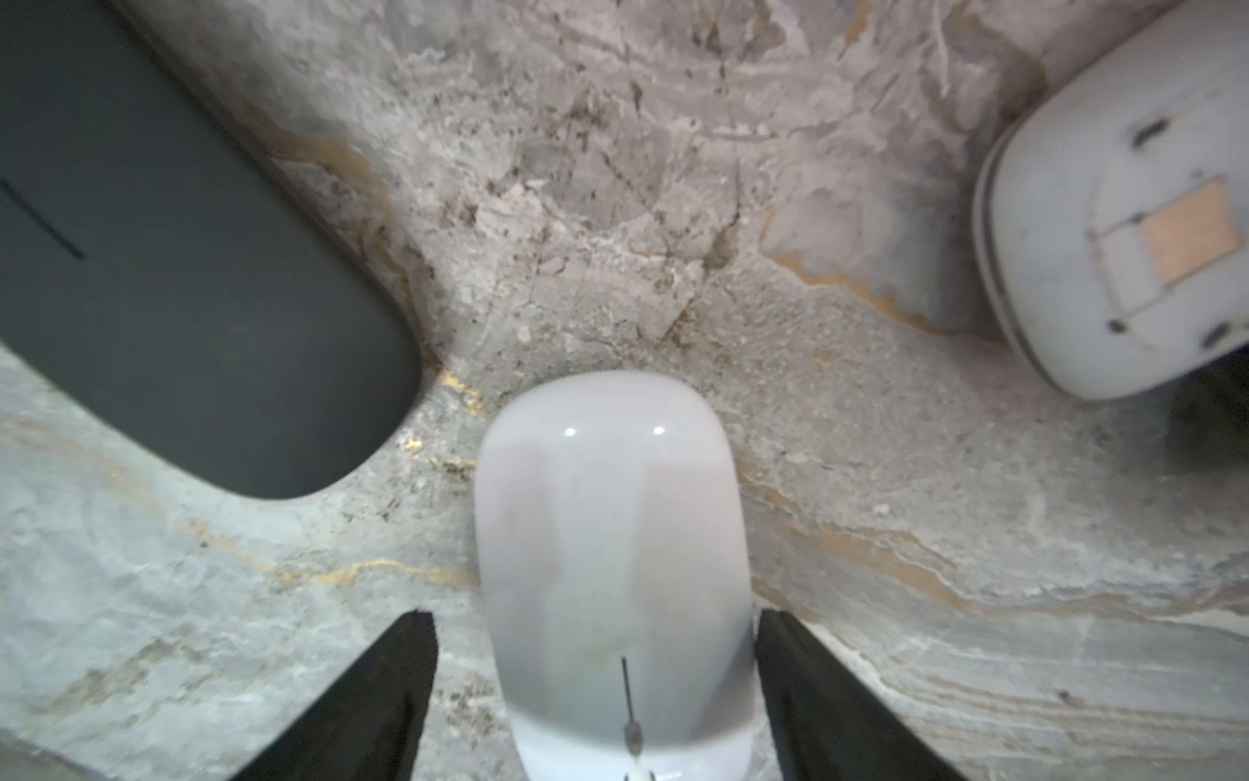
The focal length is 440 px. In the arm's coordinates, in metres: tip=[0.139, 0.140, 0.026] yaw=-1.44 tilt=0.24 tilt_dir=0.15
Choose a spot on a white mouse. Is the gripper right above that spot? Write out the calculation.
White mouse: pixel (609, 506)
Where the gripper would land: (604, 634)
Gap right in the image ≈ 0.001 m
Gap up in the image ≈ 0.028 m
Image right, in the arm's axes = (cos(yaw), sin(yaw)) = (cos(-1.44), sin(-1.44)) = (0.130, -0.991)
Image up, in the arm's axes = (-sin(yaw), cos(yaw)) = (0.991, 0.130)
Move = gap right * image right + gap up * image up = 0.001 * (0.130, -0.991) + 0.028 * (0.991, 0.130) = (0.028, 0.003) m
Target = tip + move = (0.139, 0.140) + (0.028, 0.003) = (0.167, 0.143) m
Distance to move = sqrt(0.028^2 + 0.003^2) = 0.028 m
Lined up (within 0.02 m)? 0.028 >= 0.02, so no
